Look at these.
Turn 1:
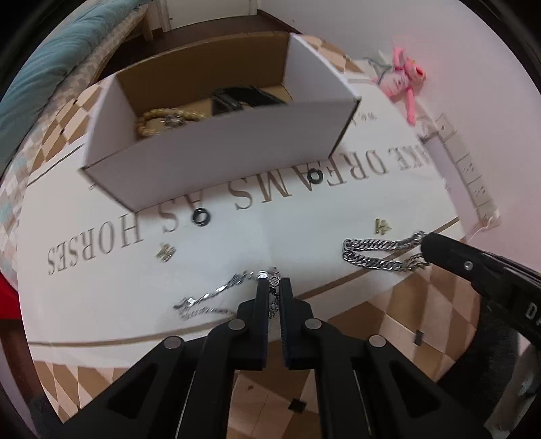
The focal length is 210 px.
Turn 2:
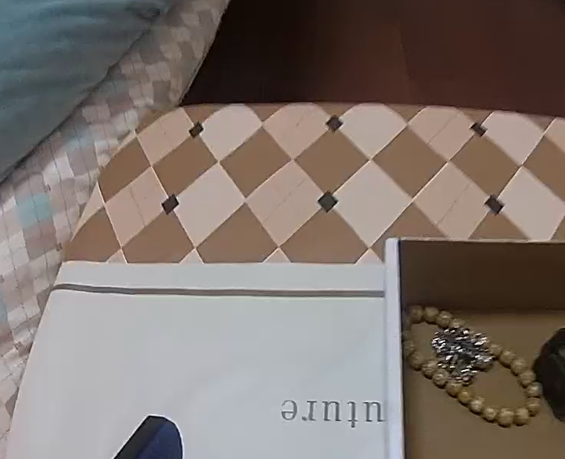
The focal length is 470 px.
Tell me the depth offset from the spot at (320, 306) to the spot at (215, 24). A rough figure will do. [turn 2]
34 cm
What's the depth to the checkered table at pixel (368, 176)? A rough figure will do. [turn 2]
35 cm
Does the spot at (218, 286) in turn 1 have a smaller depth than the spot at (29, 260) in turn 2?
yes
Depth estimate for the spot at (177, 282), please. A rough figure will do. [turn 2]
31 cm
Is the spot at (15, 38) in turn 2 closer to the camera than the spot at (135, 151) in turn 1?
no
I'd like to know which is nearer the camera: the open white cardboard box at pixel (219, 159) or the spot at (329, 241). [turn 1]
the open white cardboard box at pixel (219, 159)
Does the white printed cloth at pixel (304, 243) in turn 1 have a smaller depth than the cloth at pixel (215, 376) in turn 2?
yes
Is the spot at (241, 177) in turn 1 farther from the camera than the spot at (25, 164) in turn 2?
no
